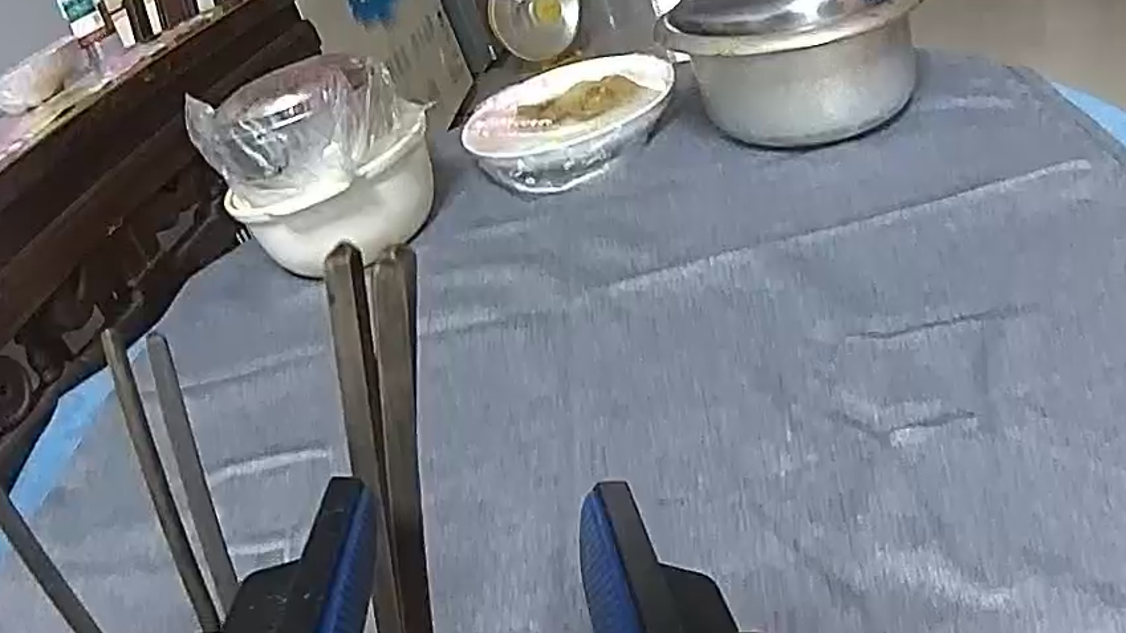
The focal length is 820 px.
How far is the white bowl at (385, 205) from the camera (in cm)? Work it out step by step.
Actual span ≈ 15.2 cm
Edges: (257, 241), (432, 171)
Apparent span = √((432 - 257)² + (241 - 171)²) = 188 px
Depth = focal length · actual span / apparent span = 820 · 15.2 / 188 = 66.3 cm
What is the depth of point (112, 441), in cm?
55.5
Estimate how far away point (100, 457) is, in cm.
54.4
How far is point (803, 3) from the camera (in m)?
0.502
